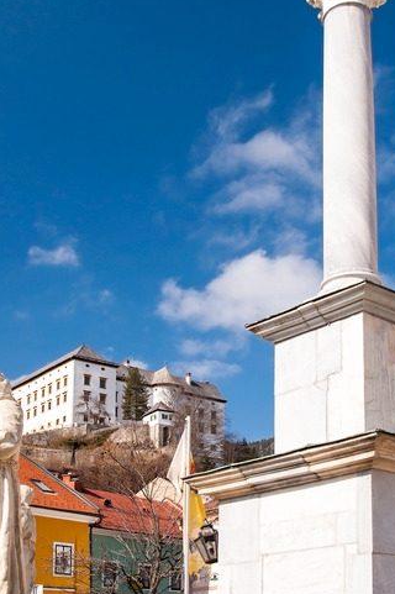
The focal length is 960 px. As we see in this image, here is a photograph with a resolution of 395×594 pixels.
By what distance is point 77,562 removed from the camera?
4149cm

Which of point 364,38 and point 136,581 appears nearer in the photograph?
point 364,38

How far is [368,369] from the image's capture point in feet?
22.5

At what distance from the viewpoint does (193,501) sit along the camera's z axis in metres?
21.1

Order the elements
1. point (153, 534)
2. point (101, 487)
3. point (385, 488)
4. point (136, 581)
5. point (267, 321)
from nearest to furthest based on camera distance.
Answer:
point (385, 488), point (267, 321), point (136, 581), point (153, 534), point (101, 487)

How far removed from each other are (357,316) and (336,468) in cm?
116

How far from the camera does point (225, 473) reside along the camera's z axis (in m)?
7.31

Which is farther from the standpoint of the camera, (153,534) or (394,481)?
(153,534)

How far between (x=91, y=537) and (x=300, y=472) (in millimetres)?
38332

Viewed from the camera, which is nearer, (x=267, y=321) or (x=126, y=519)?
(x=267, y=321)

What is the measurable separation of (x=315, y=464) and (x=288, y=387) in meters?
0.98

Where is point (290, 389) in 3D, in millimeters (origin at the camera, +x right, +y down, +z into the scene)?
(717, 712, 7437)

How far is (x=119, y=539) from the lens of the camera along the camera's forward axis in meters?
43.7

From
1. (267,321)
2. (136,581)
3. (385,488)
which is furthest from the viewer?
(136,581)

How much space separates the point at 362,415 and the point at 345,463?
0.50m

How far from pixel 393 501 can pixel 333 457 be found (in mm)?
472

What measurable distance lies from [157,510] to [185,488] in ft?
93.9

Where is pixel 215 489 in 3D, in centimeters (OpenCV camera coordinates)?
(14, 147, 741)

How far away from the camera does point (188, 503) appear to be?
2033 cm

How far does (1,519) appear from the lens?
26.2ft

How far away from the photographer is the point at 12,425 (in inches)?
321

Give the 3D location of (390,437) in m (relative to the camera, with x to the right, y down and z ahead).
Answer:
(1.24, 0.90, 6.21)

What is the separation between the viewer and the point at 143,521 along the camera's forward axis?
44.2 metres
